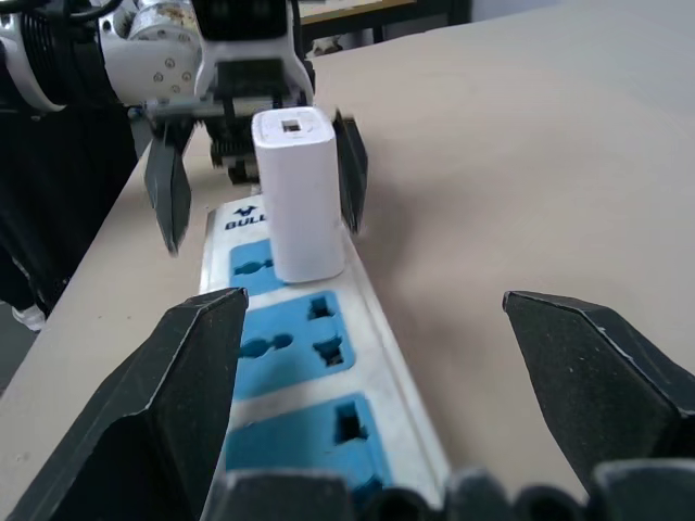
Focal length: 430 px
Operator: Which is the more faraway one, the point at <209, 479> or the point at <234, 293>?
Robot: The farther one is the point at <234, 293>.
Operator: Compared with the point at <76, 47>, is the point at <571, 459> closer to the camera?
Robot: yes
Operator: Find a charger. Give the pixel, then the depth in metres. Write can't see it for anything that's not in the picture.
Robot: <299, 197>, 0.133 meters
